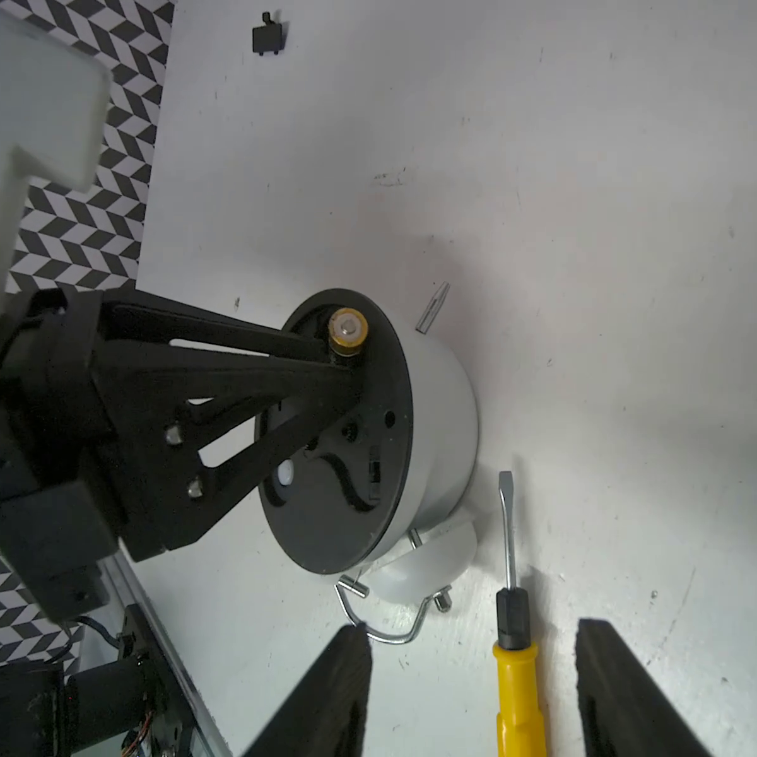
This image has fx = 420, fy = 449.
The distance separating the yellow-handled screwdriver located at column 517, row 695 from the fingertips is 3.6 inches.
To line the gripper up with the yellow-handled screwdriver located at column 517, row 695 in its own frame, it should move 1.3 inches to the right and 3.1 inches down.
